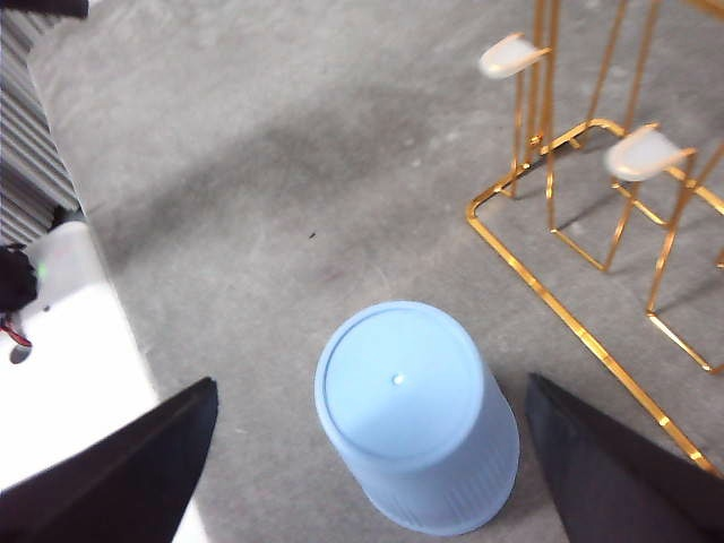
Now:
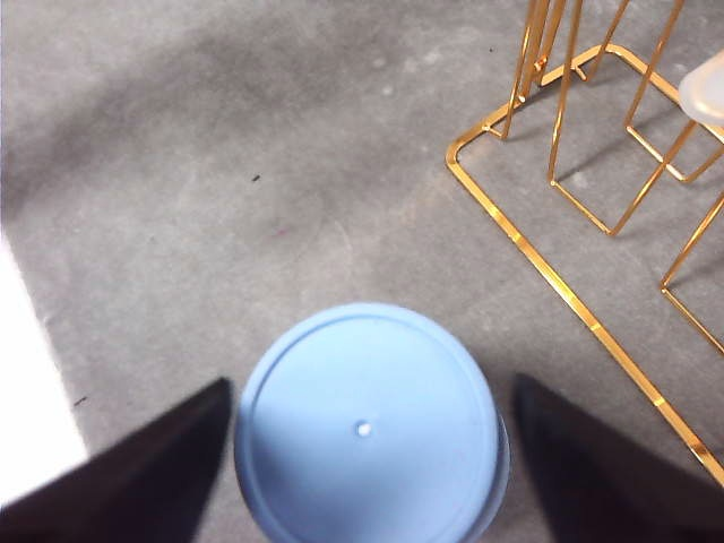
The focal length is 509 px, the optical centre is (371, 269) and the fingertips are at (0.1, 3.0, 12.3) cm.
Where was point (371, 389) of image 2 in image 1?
[405, 354]
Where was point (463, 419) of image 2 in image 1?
[461, 369]
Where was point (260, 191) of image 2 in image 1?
[316, 245]
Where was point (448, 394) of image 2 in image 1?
[450, 354]
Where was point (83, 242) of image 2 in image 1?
[175, 290]
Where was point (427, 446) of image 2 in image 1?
[442, 387]
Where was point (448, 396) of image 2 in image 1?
[450, 355]
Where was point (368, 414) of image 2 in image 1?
[399, 370]
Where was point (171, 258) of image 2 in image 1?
[245, 300]
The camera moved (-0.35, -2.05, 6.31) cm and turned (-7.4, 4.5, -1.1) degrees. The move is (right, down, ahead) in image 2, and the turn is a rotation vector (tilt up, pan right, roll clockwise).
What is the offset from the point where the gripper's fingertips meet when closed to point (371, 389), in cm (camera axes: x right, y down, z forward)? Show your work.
In image 1: (405, 354)
Lens distortion: small
With the camera's turn undone = (405, 354) rotated by (7.4, -4.5, 1.1) degrees = (364, 288)
Parallax in y = 288 - 389 = -101 px
Pixels from centre = 288 - 269 = 19 px
Depth = (focal length × move down - pixels from centre × move ahead) / parallax = (509 × (-2.05) - 19 × 6.31) / (-101) = (-1043.45 - 119.89) / (-101) = -1163.34 / (-101) = 11.5 cm
Right of the camera = (x - centre x) × depth / focal length = (371 - 371) × 11.5 / 509 = 0.0 cm
Down from the camera = (y - centre y) × depth / focal length = (389 - 269) × 11.5 / 509 = 2.7 cm
From the fingertips = (right, down, depth) - fingertips = (0.0, 2.7, 11.5) - (0.1, 3.0, 12.3) = (-0.1, -0.3, -0.8) cm
Between the fingers? yes
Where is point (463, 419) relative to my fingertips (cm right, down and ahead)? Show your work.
In image 1: (461, 369)
Lens distortion: small
With the camera's turn undone = (461, 369) rotated by (7.4, -4.5, 1.1) degrees = (418, 303)
Parallax in y = 303 - 419 = -116 px
Pixels from centre = 303 - 269 = 34 px
Depth = (focal length × move down - pixels from centre × move ahead) / parallax = (509 × (-2.05) - 34 × 6.31) / (-116) = (-1043.45 - 214.54) / (-116) = -1257.99 / (-116) = 10.8 cm
Right of the camera = (x - centre x) × depth / focal length = (463 - 371) × 10.8 / 509 = 2.0 cm
Down from the camera = (y - centre y) × depth / focal length = (419 - 269) × 10.8 / 509 = 3.2 cm
From the fingertips = (right, down, depth) - fingertips = (2.0, 3.2, 10.8) - (0.1, 3.0, 12.3) = (1.9, 0.2, -1.5) cm
Between the fingers? yes
